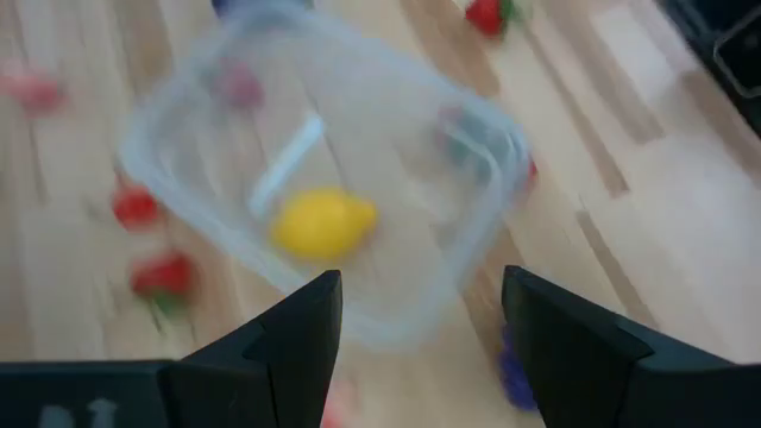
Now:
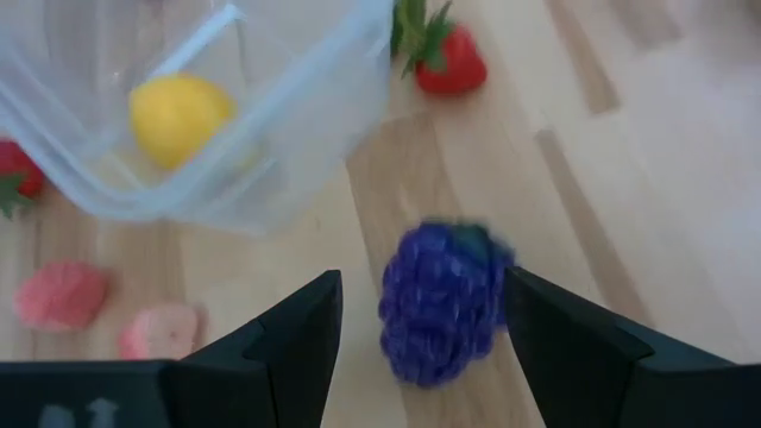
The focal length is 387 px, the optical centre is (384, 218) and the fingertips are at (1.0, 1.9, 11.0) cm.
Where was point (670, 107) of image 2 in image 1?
[664, 190]
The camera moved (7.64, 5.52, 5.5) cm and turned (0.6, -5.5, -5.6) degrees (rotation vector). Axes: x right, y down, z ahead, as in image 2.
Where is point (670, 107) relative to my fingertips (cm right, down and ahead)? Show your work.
In image 1: (664, 190)
Lens distortion: small
Corrected for the turn = (664, 190) rotated by (-0.6, 5.5, 5.6) degrees = (726, 224)
Parallax in y = 224 - 107 = 117 px
Pixels from centre = 224 - 218 = 6 px
Depth = (focal length · move down - pixels from centre · move ahead) / parallax = (387 · 5.52 - 6 · 5.5) / 117 = (2136.24 - 33) / 117 = 2103.24 / 117 = 18.0 cm
Right of the camera ≈ 13.5 cm
Down from the camera ≈ -5.2 cm
From the fingertips = (right, down, depth) - fingertips = (13.5, -5.2, 18.0) - (1.0, 1.9, 11.0) = (12.5, -7.1, 7.0) cm
Between the fingers? no
